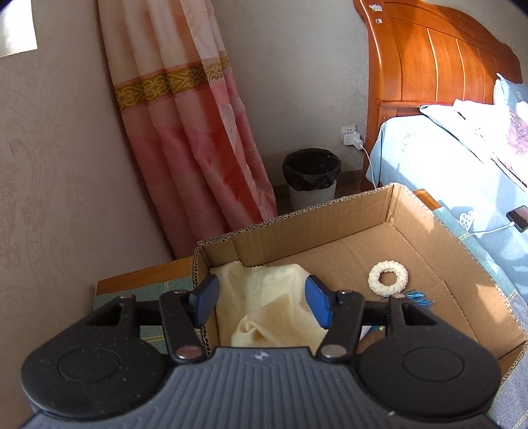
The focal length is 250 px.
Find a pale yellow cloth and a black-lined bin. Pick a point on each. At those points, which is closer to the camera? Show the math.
Pale yellow cloth: at (270, 307), depth ≈ 20.3 cm
Black-lined bin: at (312, 178), depth ≈ 94.3 cm
Comparison: 20.3 < 94.3
Closer to the camera: pale yellow cloth
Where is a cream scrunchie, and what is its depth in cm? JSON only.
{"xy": [388, 282], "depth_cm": 23.4}
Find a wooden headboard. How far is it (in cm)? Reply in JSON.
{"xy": [438, 62], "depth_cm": 75.2}
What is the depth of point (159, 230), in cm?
69.8
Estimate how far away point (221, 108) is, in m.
0.577
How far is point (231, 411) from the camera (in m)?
0.040
